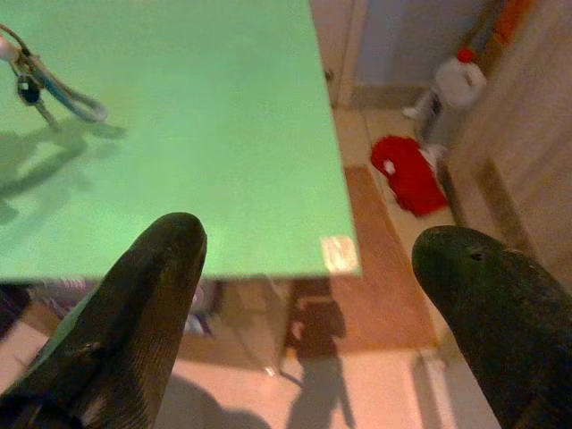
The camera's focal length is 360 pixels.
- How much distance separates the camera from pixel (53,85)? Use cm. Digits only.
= 27.7
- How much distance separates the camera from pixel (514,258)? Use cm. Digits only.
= 7.2
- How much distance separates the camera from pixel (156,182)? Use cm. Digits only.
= 30.3
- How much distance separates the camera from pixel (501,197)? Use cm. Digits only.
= 71.8
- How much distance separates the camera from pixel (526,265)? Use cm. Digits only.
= 7.0
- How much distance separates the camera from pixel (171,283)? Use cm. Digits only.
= 7.6
